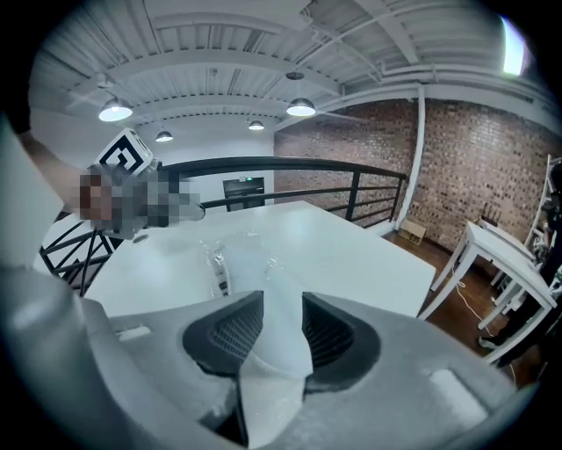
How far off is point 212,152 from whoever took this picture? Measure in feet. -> About 15 feet
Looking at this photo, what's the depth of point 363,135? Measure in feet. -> About 7 feet
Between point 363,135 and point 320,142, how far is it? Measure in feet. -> About 4 feet
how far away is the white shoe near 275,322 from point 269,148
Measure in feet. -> About 21 feet
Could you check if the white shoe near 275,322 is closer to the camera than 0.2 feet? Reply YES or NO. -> NO
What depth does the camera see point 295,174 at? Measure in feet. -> About 15 feet
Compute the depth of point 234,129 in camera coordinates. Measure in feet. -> About 14 feet
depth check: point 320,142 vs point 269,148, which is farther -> Point 269,148
